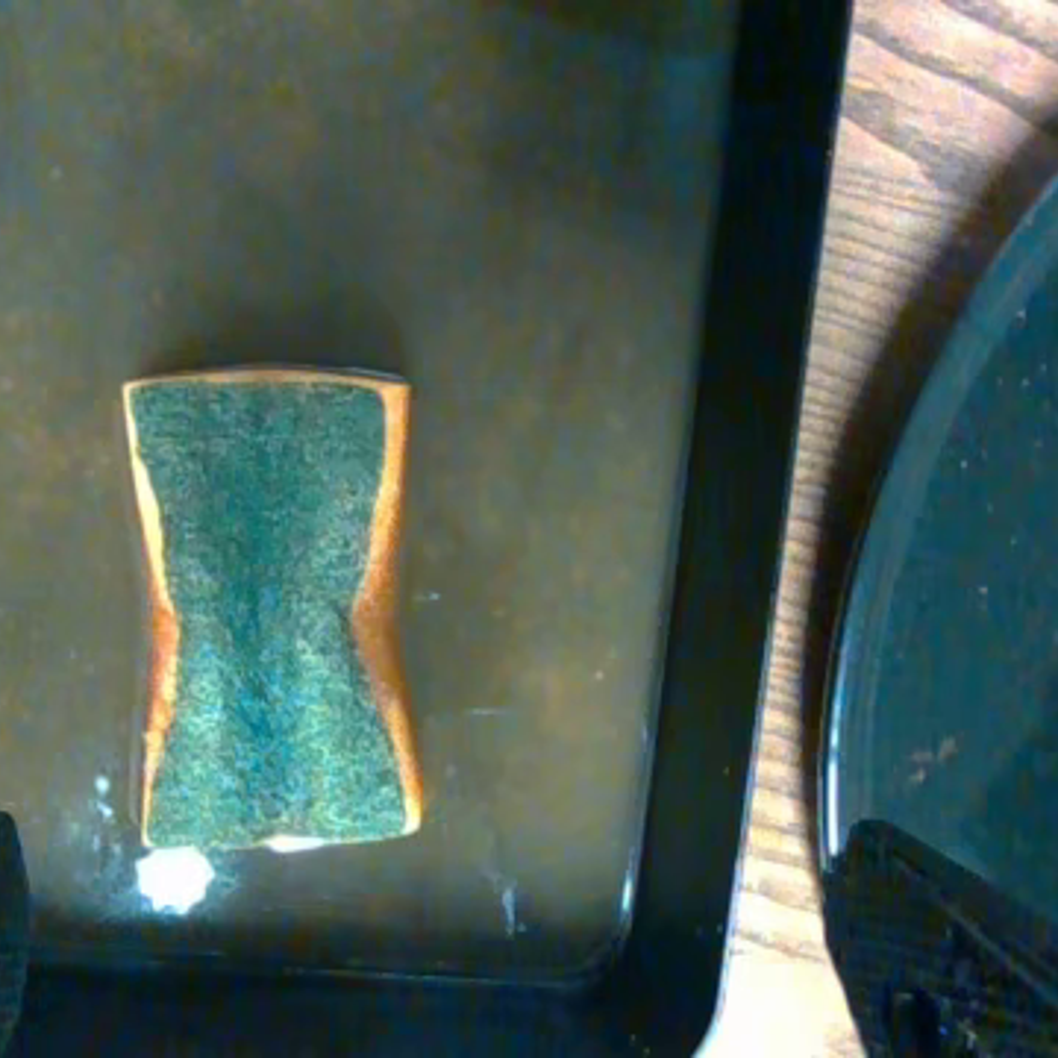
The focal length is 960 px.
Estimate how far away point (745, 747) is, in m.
0.183
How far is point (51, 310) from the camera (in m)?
0.195
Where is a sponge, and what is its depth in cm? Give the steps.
Pixel: (263, 445)
Endpoints: (265, 372), (282, 845)
Apparent size = √((282 − 265)² + (845 − 372)²) = 473 px
Physical size ≈ 8.8 cm
Distance from the camera = focal length × physical size / apparent size = 960 × 8.8 / 473 = 17.9 cm
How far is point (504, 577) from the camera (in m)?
0.207
